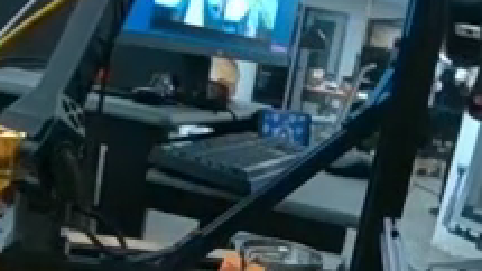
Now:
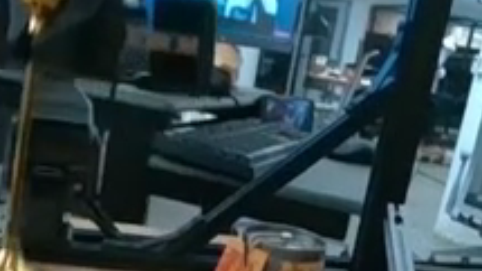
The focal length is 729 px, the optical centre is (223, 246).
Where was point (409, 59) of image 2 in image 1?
[405, 73]
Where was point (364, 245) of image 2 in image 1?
[360, 259]
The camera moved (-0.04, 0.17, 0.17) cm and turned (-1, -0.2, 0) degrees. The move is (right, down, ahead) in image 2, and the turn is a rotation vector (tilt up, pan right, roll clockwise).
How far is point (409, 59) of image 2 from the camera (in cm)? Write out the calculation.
In image 1: (405, 73)
Lens distortion: small
Corrected for the turn = (405, 73) rotated by (1, 0.2, 0) degrees = (408, 59)
Disparity in x = 408 - 409 = -1 px, too small to triangulate
Depth by eye ≈ 70.5 cm
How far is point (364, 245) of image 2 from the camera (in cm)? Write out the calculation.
In image 1: (360, 259)
Lens distortion: small
Corrected for the turn = (360, 259) rotated by (1, 0.2, 0) degrees = (363, 246)
Disparity in x = 363 - 364 = -1 px, too small to triangulate
Depth by eye ≈ 73.2 cm
